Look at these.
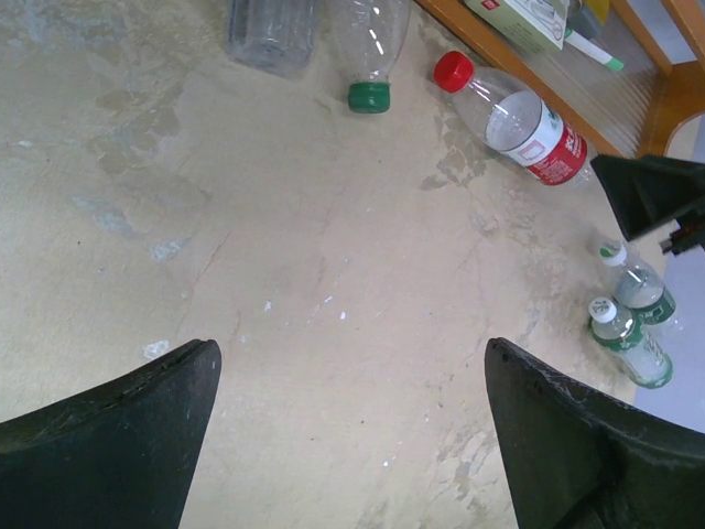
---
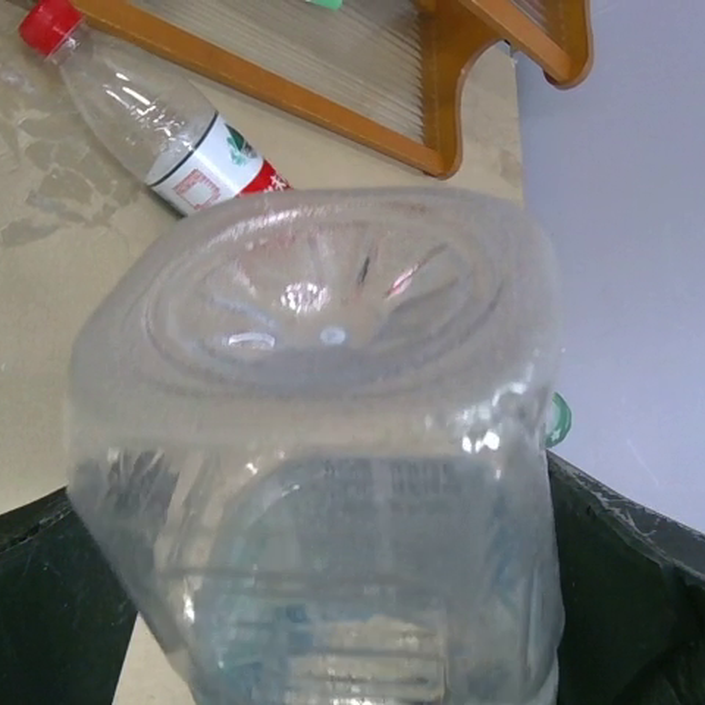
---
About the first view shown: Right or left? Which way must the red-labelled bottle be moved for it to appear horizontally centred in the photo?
left
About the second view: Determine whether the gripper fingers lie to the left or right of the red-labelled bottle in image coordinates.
right
